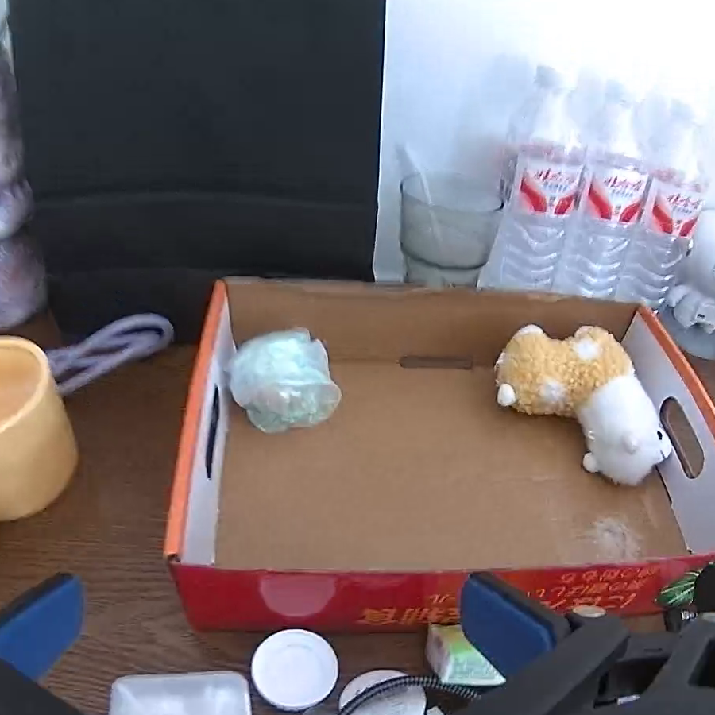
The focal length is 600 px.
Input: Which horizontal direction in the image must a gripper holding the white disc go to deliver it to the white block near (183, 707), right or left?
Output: left
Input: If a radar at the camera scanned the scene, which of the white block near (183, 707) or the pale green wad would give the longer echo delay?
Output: the pale green wad
